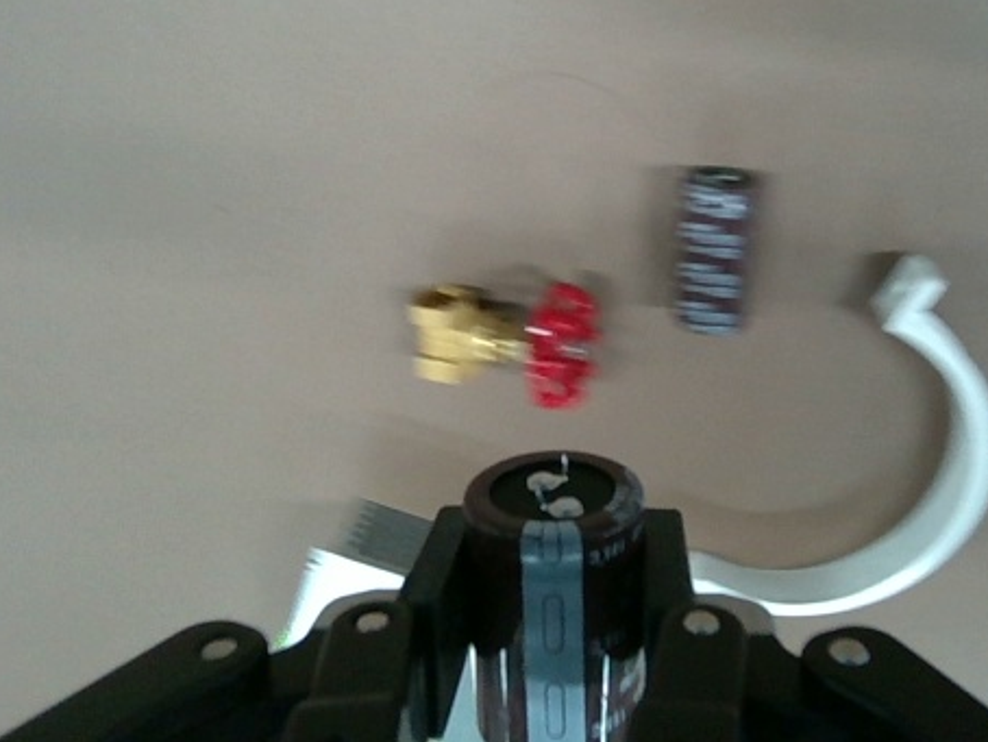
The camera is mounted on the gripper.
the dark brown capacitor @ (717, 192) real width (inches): 1.1
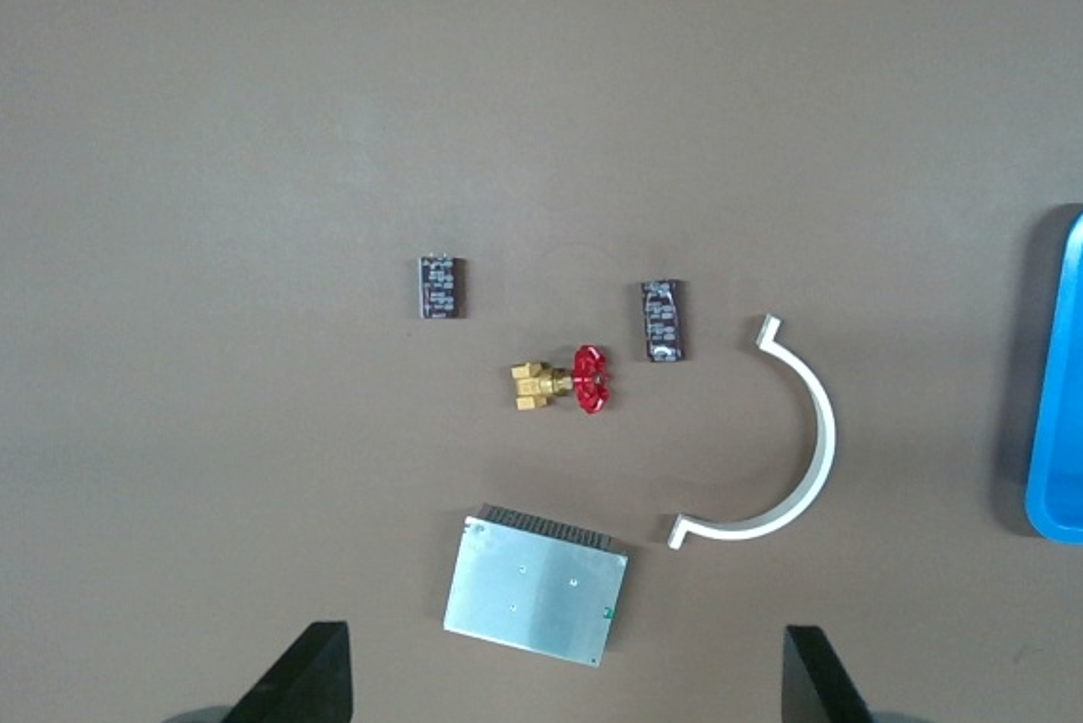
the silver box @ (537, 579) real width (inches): 5.0
